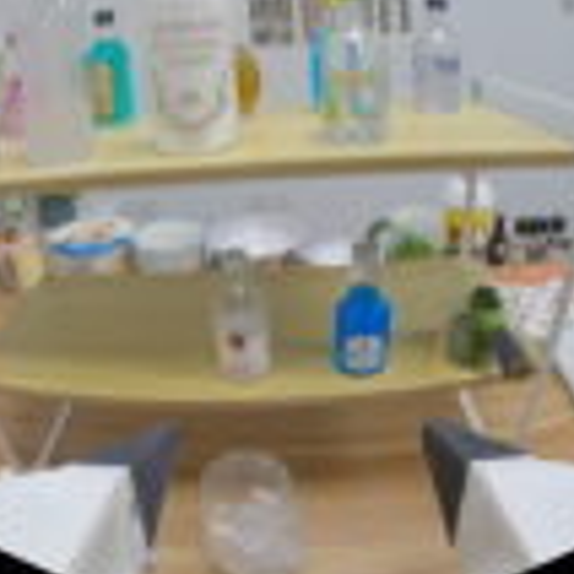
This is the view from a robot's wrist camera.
Question: Depth reading at the wooden shelf rack at <262, 165> in inches?
Answer: 9.7 inches

Question: Is it the spot at <349, 522> or the small blue bottle at <111, 73> that's closer to the camera?
Answer: the small blue bottle at <111, 73>

Question: I'd like to know which is nearer the camera: the red label at <240, 327> or the spot at <273, 51>.
Answer: the red label at <240, 327>

Question: Need depth of the wooden table at <370, 544> from the camera. Measure in inches.
Answer: 14.7 inches

Question: closest to cam between the spot at <349, 544> and the tall white bottle at <186, 29>?
Answer: the tall white bottle at <186, 29>

